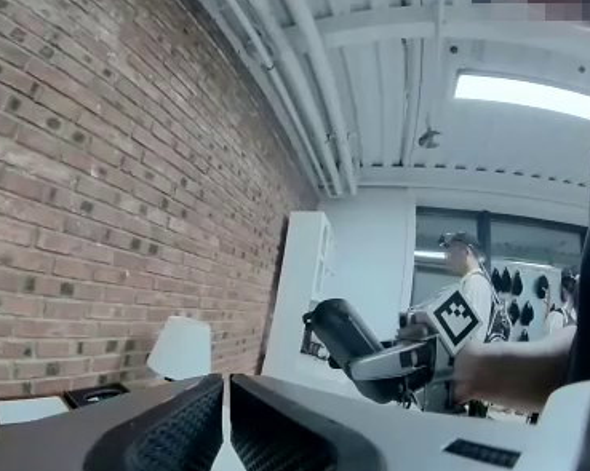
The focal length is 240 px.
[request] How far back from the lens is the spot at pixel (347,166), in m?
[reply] about 2.391 m
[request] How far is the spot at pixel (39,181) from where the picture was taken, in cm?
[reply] about 37.0 cm
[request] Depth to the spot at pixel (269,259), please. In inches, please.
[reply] about 69.3 in
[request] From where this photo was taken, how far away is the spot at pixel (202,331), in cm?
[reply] about 71.6 cm
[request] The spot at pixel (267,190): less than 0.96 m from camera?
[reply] nope
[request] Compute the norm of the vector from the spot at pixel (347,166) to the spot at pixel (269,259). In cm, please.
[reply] about 126.6 cm
